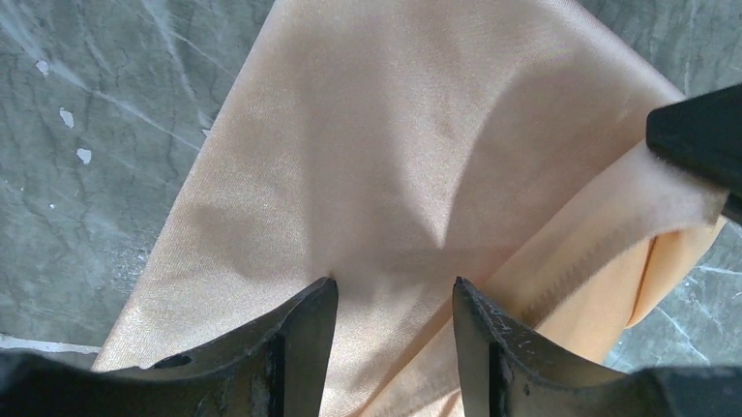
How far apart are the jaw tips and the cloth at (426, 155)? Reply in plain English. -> Close to 4.7 centimetres.
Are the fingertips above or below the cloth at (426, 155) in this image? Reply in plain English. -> In the image, the fingertips are below the cloth at (426, 155).
